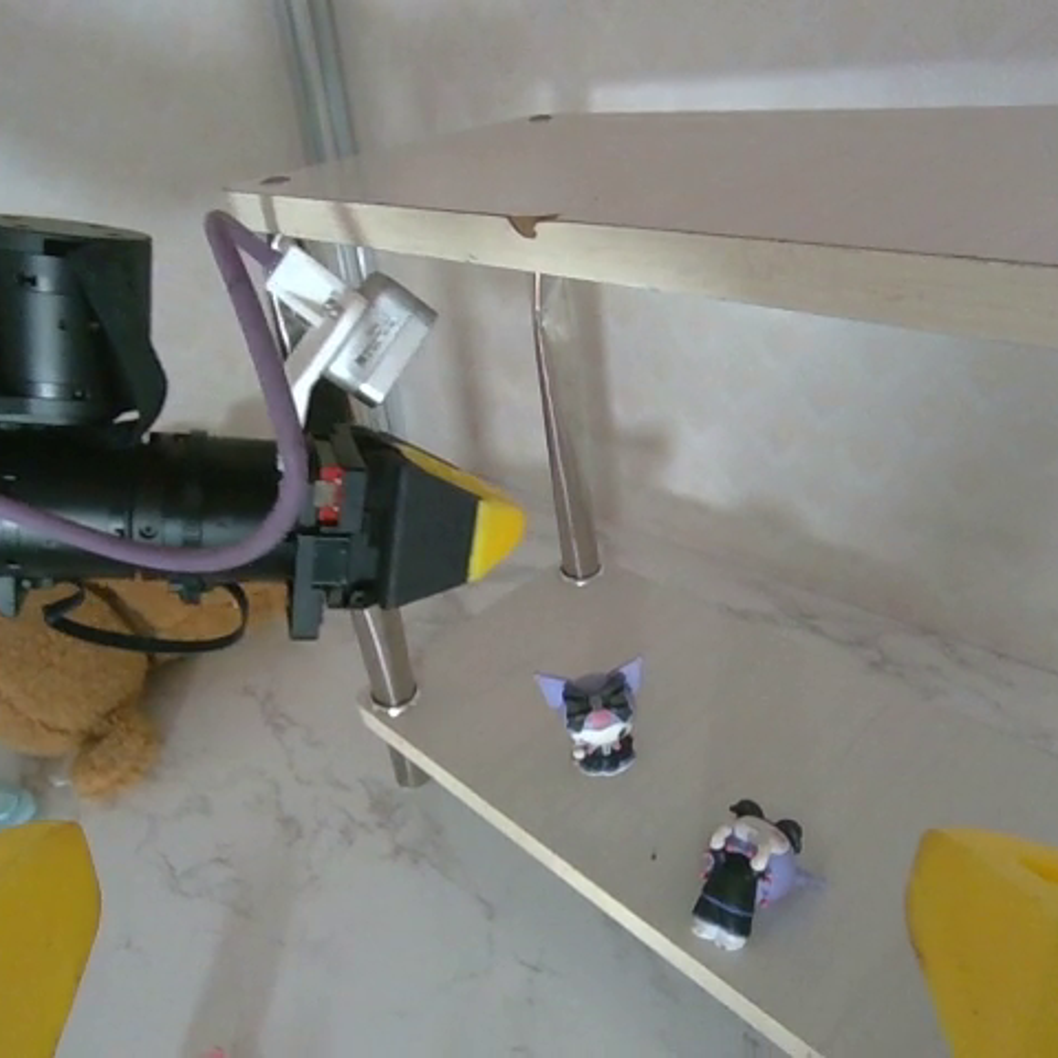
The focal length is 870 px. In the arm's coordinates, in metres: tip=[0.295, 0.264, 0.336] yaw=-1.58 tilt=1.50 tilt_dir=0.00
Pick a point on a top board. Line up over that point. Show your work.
Top board: at (1032, 225)
Going straight down, the gripper lands: below the image
Offset right in the image ≈ 0.113 m
Offset up in the image ≈ 0.121 m
Image right, in the arm's axes = (cos(yaw), sin(yaw)) = (cos(-1.58), sin(-1.58)) = (-0.009, -1.000)
Image up, in the arm's axes = (-sin(yaw), cos(yaw)) = (1.000, -0.009)
Move = offset right × image right + offset up × image up = 0.113 × (-0.009, -1.000) + 0.121 × (1.000, -0.009) = (0.120, -0.114) m
New position = tip + move = (0.295, 0.264) + (0.120, -0.114) = (0.415, 0.150) m
Length of the move = √(0.120² + (-0.114)²) = 0.166 m
Lined up before moving (within 0.02 m)? 0.166 ≥ 0.02, so no
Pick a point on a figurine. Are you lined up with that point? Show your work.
Figurine: at (596, 704)
Going straight down, the gripper lands: below the image
Offset right in the image ≈ 0.024 m
Offset up in the image ≈ 0.255 m
Image right, in the arm's axes = (cos(yaw), sin(yaw)) = (cos(-1.58), sin(-1.58)) = (-0.009, -1.000)
Image up, in the arm's axes = (-sin(yaw), cos(yaw)) = (1.000, -0.009)
Move = offset right × image right + offset up × image up = 0.024 × (-0.009, -1.000) + 0.255 × (1.000, -0.009) = (0.255, -0.026) m
New position = tip + move = (0.295, 0.264) + (0.255, -0.026) = (0.550, 0.238) m
Length of the move = √(0.255² + (-0.026)²) = 0.256 m
Lined up (within 0.02 m)? 0.256 ≥ 0.02, so no
